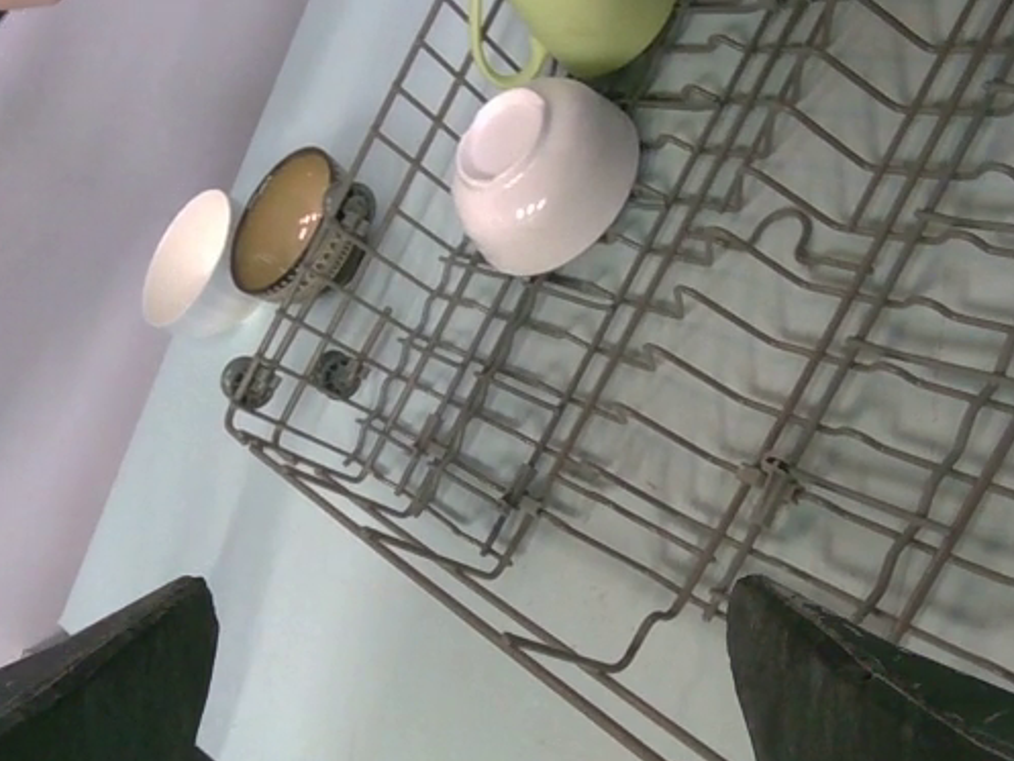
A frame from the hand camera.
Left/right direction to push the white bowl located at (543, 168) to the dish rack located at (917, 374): right.
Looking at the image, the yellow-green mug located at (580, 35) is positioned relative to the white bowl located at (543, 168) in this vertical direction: up.
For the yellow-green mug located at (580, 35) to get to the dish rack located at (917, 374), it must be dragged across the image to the right.
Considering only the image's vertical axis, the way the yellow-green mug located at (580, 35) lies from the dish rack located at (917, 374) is up.
